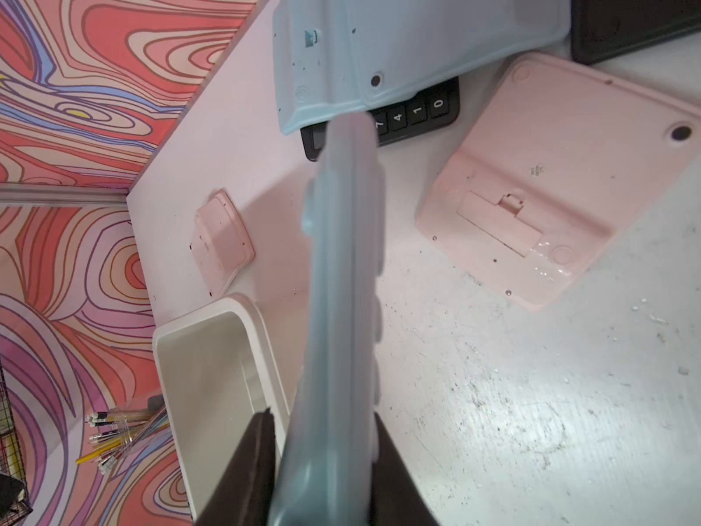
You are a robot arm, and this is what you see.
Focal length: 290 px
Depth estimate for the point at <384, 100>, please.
248 millimetres
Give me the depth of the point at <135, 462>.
618 millimetres
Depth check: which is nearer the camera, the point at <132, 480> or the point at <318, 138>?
the point at <318, 138>
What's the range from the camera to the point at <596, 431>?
240 millimetres
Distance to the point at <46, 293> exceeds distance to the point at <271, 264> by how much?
142 millimetres
